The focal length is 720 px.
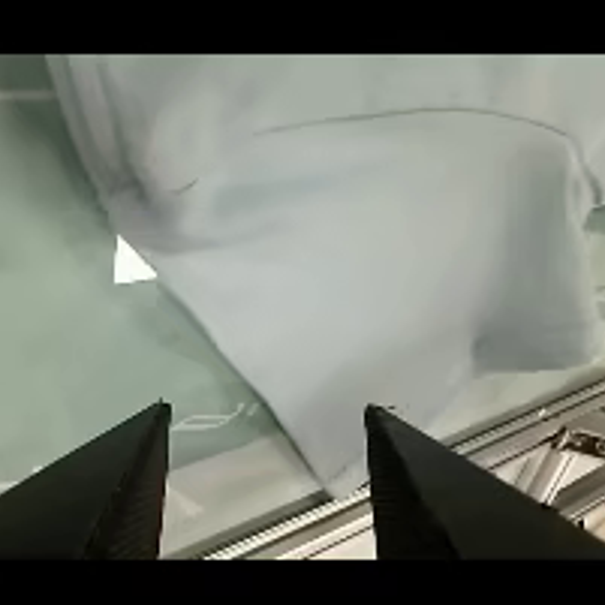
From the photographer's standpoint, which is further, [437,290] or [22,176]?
[437,290]

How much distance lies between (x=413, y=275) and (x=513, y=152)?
56 millimetres

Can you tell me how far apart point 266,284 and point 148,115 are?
0.236 feet

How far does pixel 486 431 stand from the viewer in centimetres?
38.9

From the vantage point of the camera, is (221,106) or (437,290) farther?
(437,290)

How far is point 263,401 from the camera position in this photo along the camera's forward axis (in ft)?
0.844

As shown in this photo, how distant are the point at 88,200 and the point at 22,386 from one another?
5.5 cm

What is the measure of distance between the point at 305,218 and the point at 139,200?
0.056 m

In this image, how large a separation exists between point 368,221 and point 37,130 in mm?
113

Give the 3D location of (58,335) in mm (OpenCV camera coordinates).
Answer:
(-64, 9, 187)

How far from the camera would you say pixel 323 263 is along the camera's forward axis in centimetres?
23.4

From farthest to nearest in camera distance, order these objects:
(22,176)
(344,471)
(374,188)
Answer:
(344,471) → (374,188) → (22,176)

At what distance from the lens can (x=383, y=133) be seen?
21.8 cm

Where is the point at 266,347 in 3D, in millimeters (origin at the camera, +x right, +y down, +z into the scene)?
(-12, 15, 240)

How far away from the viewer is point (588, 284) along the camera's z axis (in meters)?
0.354

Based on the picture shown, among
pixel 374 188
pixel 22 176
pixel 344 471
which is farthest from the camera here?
pixel 344 471

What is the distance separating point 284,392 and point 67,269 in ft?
0.345

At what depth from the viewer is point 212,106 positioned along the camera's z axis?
0.176m

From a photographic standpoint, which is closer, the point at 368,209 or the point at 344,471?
the point at 368,209

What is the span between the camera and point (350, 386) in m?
0.284

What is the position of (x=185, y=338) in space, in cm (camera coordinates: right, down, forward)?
(-3.5, 1.1, 21.6)

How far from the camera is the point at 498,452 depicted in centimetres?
41.6

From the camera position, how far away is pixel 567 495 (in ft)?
1.749
